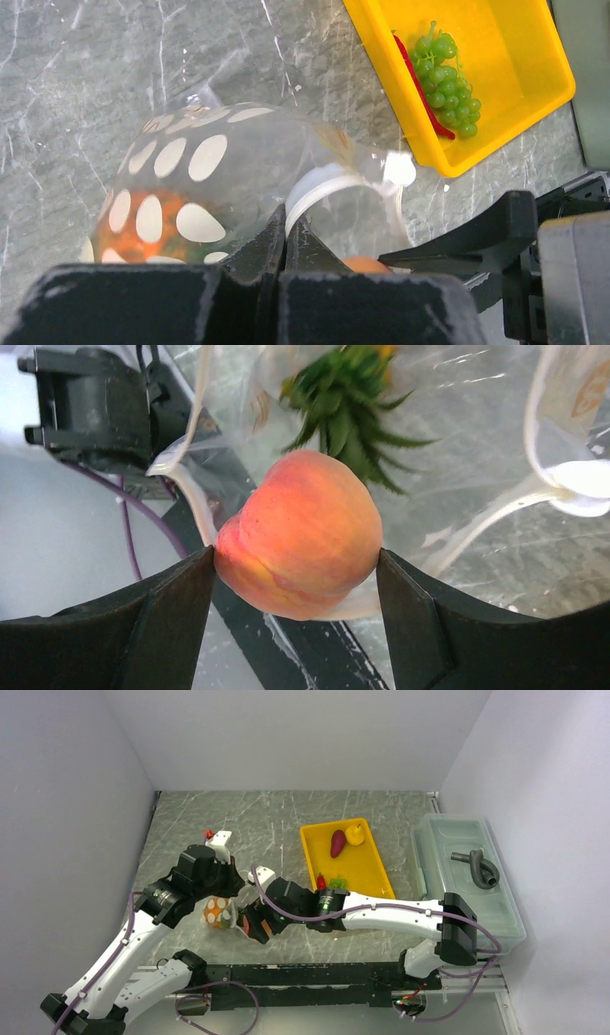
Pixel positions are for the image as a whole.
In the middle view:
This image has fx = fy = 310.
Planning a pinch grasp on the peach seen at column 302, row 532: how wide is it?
The peach seen at column 302, row 532: about 59 mm.
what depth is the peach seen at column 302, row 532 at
I'd estimate 122 mm.
